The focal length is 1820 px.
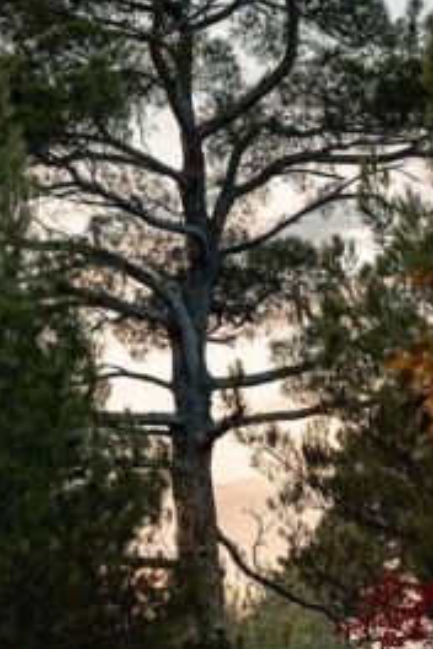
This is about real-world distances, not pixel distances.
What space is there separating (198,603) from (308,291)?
29.5 feet

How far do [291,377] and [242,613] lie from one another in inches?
568

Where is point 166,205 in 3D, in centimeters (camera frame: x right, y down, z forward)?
(-73, -173, 2653)

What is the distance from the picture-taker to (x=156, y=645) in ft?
54.8

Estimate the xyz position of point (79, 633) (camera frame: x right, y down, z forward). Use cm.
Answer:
(-119, 270, 1594)

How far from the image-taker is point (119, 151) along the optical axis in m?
25.9

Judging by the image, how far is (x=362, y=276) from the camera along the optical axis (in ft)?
56.3

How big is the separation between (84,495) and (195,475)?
8.69 m

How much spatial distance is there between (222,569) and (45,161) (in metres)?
6.20

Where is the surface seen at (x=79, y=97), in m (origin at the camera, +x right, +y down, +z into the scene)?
(-1.60, -2.67, 21.43)

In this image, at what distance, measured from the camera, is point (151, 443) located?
81.2 ft

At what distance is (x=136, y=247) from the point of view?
87.8 ft

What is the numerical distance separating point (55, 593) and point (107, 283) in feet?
37.9

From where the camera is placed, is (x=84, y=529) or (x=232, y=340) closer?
(x=84, y=529)

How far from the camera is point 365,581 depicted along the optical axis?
20.4 m

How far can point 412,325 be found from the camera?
50.7 feet

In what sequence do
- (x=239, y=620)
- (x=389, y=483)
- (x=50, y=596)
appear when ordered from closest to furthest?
(x=50, y=596), (x=389, y=483), (x=239, y=620)

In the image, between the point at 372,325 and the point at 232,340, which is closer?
the point at 372,325

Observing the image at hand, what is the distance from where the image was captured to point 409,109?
82.6 ft

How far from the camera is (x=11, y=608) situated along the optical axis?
1492 cm

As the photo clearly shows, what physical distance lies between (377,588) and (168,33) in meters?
12.8

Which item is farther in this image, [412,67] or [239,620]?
[239,620]

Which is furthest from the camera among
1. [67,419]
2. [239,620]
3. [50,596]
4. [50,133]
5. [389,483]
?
[239,620]
